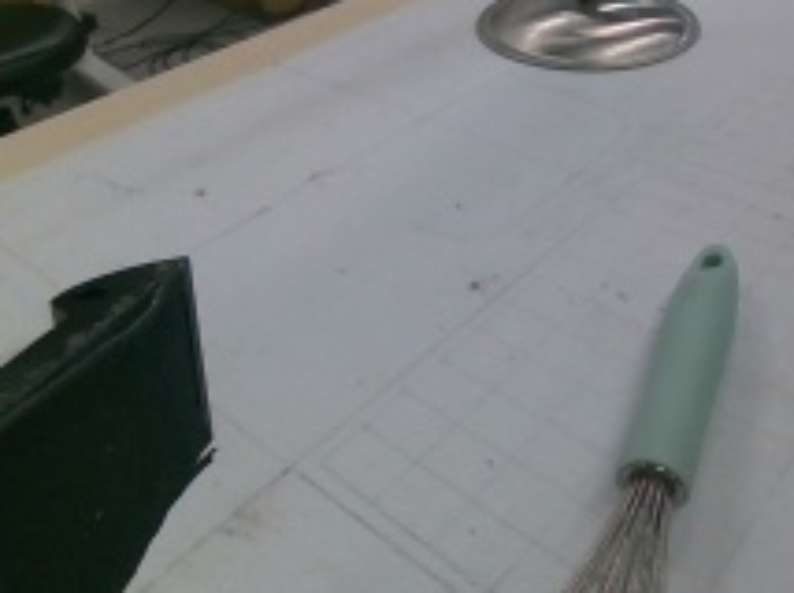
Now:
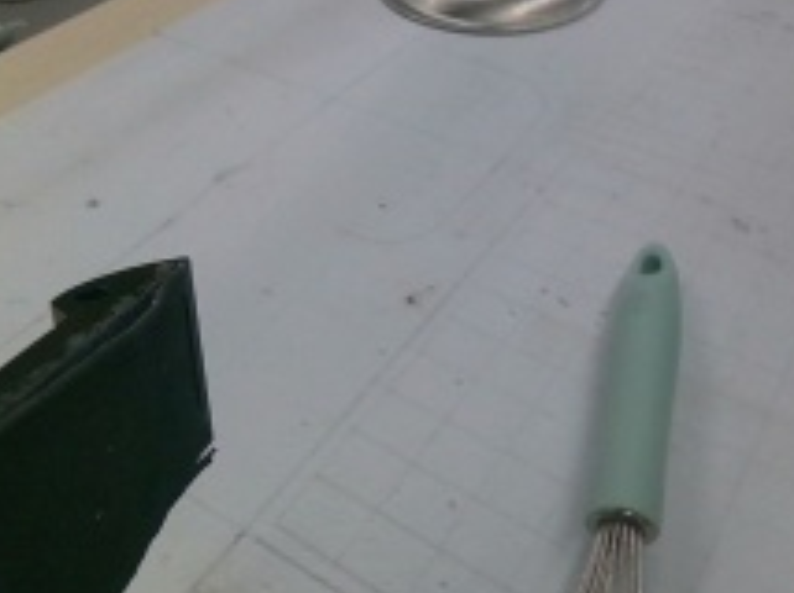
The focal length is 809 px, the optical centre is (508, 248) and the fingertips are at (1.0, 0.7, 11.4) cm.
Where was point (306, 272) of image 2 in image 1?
[380, 257]
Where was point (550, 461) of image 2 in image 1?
[592, 433]
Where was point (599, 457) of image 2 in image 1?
[636, 429]
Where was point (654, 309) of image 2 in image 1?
[705, 298]
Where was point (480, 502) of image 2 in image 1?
[518, 463]
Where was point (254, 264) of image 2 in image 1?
[333, 249]
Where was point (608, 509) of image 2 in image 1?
[636, 463]
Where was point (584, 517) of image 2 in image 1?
[618, 484]
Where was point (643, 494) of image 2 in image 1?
[674, 455]
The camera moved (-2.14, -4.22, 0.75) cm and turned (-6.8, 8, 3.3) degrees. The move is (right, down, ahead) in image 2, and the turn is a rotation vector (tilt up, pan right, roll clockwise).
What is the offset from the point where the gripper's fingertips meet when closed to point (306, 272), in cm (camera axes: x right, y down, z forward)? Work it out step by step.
Match in image 1: (380, 257)
Lens distortion: small
Corrected for the turn = (380, 257) rotated by (6.8, -8, -3.3) degrees = (258, 170)
Shift in y = 170 - 272 = -102 px
Pixels from centre = 170 - 248 = -78 px
Depth = (focal length · move down - pixels from centre · move ahead) / shift = (809 · (-4.22) - (-78) · 0.75) / (-102) = (-3413.98 - (-58.5)) / (-102) = -3355.48 / (-102) = 32.9 cm
Right of the camera = (x - centre x) · depth / focal length = (306 - 508) · 32.9 / 809 = -8.2 cm
Down from the camera = (y - centre y) · depth / focal length = (272 - 248) · 32.9 / 809 = 1.0 cm
From the fingertips = (right, down, depth) - fingertips = (-8.2, 1.0, 32.9) - (1.0, 0.7, 11.4) = (-9.2, 0.3, 21.5) cm
Between the fingers? no
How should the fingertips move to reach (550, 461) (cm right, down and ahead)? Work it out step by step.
Match in image 1: (592, 433)
Lens distortion: small
Corrected for the turn = (592, 433) rotated by (6.8, -8, -3.3) degrees = (486, 332)
Shift in y = 332 - 461 = -129 px
Pixels from centre = 332 - 248 = 84 px
Depth = (focal length · move down - pixels from centre · move ahead) / shift = (809 · (-4.22) - 84 · 0.75) / (-129) = (-3413.98 - 63) / (-129) = -3476.98 / (-129) = 27.0 cm
Right of the camera = (x - centre x) · depth / focal length = (550 - 508) · 27.0 / 809 = 1.4 cm
Down from the camera = (y - centre y) · depth / focal length = (461 - 248) · 27.0 / 809 = 7.1 cm
From the fingertips = (right, down, depth) - fingertips = (1.4, 7.1, 27.0) - (1.0, 0.7, 11.4) = (0.4, 6.4, 15.6) cm
Between the fingers? no
